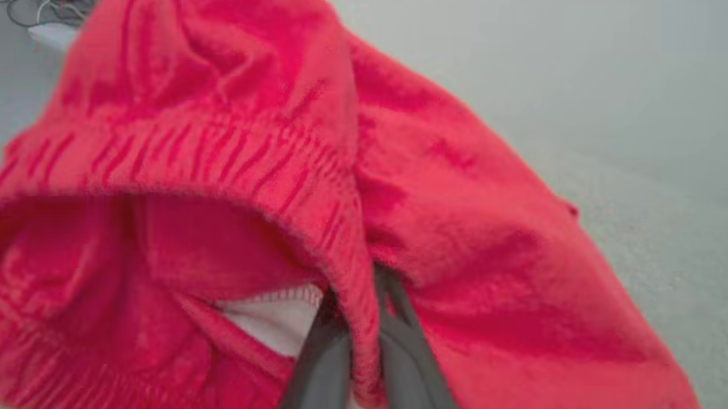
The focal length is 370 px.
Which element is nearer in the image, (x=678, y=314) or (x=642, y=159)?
(x=678, y=314)

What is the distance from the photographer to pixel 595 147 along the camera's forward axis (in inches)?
23.13

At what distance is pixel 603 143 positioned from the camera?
0.578 m

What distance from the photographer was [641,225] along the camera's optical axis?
23.9cm

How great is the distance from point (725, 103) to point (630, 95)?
0.376 feet

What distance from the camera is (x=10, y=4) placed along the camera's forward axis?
1397 mm

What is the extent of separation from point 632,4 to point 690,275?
17.02 inches

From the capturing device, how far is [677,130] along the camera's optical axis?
0.522 meters

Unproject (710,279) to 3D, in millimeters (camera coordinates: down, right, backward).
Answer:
(44, 207, -204)

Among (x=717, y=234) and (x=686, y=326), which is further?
(x=717, y=234)

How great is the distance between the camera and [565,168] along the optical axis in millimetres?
289

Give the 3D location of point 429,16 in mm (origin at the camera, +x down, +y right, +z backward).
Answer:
(-298, 105, -611)

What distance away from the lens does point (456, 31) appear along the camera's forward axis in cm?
60.4

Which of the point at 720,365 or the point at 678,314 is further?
the point at 678,314

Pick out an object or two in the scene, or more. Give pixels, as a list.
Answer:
- ribbed waistband (193, 159)

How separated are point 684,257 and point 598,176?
0.087 metres

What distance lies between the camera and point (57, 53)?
1188mm

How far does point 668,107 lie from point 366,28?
0.483 meters
